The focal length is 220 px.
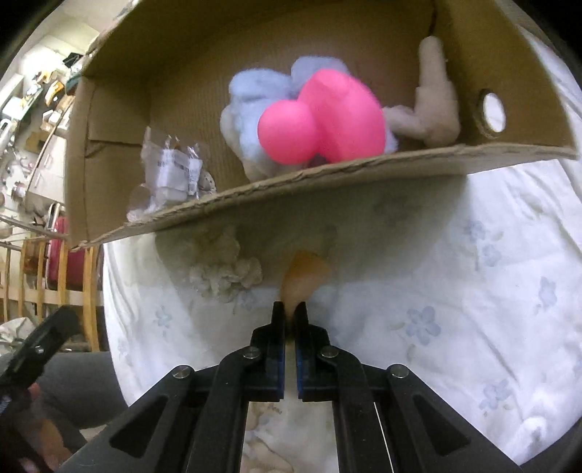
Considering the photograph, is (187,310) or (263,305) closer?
(263,305)

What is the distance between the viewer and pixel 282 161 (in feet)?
0.28

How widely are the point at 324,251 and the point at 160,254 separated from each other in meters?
0.15

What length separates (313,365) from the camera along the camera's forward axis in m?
0.07

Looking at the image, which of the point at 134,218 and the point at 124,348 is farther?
the point at 124,348

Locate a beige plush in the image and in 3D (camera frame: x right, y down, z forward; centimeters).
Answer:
[433, 106], at (7.6, -7.7, 8.0)

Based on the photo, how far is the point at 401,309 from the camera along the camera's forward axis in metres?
0.11

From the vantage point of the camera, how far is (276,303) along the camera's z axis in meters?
0.12

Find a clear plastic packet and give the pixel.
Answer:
[171,171]

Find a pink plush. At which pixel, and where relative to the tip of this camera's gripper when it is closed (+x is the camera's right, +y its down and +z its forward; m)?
(320,120), offset (0.010, -0.083, -0.060)

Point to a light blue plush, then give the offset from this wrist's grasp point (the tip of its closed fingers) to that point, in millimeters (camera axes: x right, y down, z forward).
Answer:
[251,91], offset (-21, -119, -37)

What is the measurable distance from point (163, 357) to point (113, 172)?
0.18m

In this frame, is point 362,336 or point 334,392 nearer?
point 334,392

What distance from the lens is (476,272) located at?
0.315 ft

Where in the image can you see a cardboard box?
(327, 178)

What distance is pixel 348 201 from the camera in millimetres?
134

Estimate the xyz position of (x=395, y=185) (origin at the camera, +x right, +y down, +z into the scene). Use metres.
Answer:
(0.066, -0.041, 0.124)

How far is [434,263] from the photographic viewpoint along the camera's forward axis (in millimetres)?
108

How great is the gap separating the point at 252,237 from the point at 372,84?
136 millimetres

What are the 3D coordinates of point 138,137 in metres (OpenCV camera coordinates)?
(-0.161, -0.122, 0.176)

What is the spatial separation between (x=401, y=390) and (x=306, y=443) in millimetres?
102

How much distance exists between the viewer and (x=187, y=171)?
0.480ft
